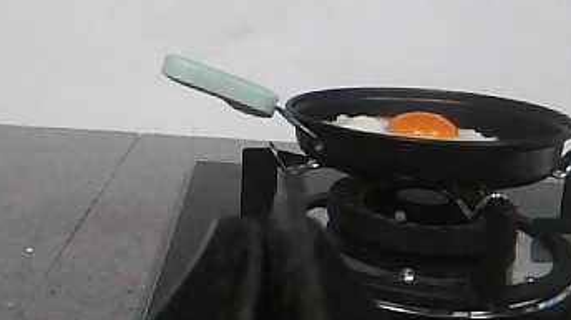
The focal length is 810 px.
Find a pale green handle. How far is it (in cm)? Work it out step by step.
Location: (243, 93)
Opposite edges: (165, 61), (276, 109)
Size in the image = sqrt((276 - 165)^2 + (109 - 61)^2) = 121 px
Actual size: about 6.3 cm
Depth = focal length * actual size / size in the image = 810 * 6.3 / 121 = 42.2 cm
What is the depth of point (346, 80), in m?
0.739
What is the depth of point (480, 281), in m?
0.418
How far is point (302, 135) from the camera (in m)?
0.441
